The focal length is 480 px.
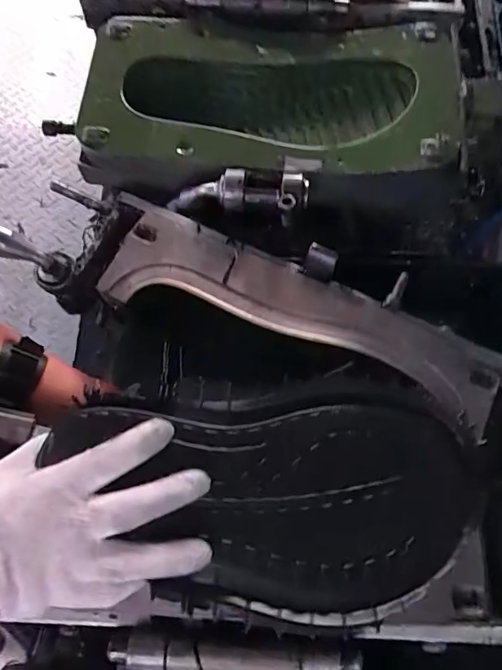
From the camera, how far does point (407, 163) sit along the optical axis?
0.42 m

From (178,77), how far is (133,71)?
1.73 inches

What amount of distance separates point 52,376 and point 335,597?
0.28 metres

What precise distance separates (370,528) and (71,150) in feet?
4.29

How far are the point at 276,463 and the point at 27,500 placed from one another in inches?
6.09

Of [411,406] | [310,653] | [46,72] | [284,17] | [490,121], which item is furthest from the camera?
[46,72]

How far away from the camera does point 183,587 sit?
30.2 centimetres

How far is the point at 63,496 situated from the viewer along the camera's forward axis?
0.29 metres

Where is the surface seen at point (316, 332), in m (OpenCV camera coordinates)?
(0.052, -0.002, 0.381)

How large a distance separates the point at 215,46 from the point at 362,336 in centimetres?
33.0

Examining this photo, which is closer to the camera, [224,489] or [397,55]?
[224,489]

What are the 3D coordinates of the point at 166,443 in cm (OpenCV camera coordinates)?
(-5.6, 7.2, 31.9)

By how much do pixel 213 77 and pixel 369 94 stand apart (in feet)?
0.51

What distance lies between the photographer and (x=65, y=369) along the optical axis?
0.41 m

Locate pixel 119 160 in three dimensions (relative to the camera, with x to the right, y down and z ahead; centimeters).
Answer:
(-12.1, -16.0, 44.1)

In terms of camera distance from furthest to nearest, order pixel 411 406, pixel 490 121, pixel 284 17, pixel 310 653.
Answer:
pixel 284 17
pixel 490 121
pixel 411 406
pixel 310 653

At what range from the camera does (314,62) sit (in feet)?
1.57

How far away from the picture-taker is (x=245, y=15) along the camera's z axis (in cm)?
47.9

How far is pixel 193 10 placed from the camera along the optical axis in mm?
484

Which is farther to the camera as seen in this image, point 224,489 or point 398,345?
point 398,345

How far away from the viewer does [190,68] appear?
48.3 centimetres

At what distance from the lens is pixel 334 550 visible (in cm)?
30.5

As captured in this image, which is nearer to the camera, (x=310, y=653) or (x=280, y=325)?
(x=310, y=653)
